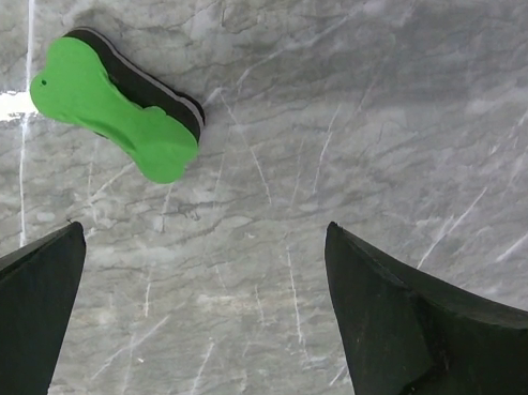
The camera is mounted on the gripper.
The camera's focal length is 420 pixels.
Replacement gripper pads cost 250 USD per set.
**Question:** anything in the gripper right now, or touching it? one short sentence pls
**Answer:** No, the gripper is open and isn't holding or touching any object.

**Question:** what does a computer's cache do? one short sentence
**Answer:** It keeps frequently used data close at hand so it can be accessed faster.

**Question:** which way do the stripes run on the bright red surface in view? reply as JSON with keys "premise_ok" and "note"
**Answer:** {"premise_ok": false, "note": "The surface isn't bright red, it's grey with pale marble-like veins."}

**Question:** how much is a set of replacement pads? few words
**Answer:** 250 USD

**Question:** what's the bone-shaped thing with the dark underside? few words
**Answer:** Looks like a whiteboard eraser

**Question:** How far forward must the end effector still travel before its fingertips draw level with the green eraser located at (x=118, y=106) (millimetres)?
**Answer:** About 53 mm.

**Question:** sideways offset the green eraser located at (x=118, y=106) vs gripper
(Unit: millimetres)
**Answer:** 36 mm left.

